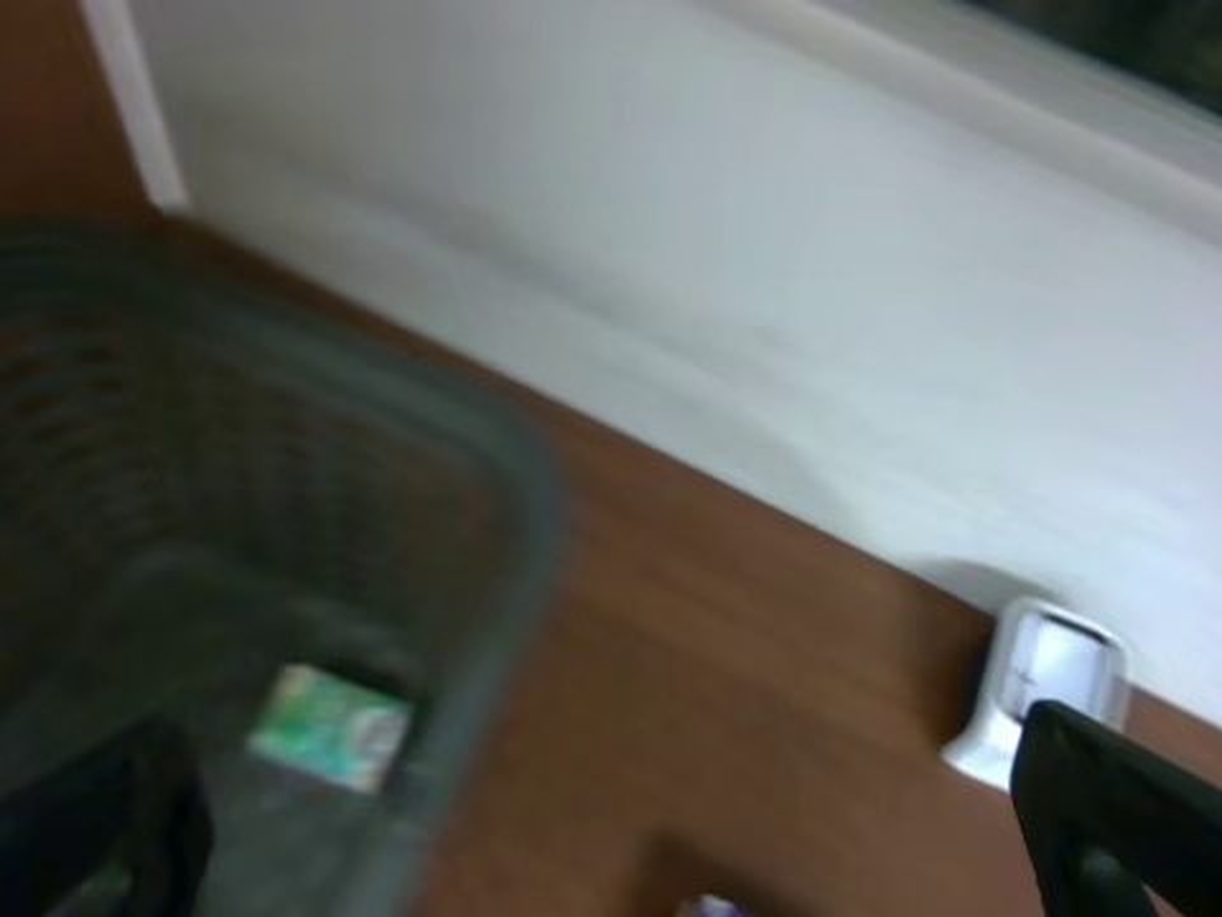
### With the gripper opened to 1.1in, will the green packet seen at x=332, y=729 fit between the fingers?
no

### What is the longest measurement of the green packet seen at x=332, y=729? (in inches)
3.2

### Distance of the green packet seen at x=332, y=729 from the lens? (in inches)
19.0

